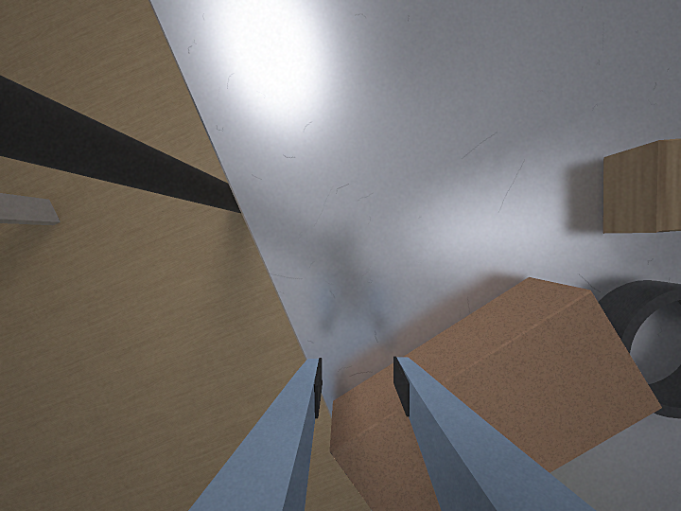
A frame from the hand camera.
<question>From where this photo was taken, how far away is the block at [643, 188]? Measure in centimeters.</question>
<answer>14.8 cm or so.</answer>
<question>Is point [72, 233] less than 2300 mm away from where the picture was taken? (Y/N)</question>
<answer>Y</answer>
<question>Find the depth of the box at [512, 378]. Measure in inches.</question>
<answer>It's about 5.4 in away.</answer>
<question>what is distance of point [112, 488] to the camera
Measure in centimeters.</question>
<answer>Depth: 102.4 cm.</answer>
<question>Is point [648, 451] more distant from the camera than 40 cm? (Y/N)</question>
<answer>N</answer>
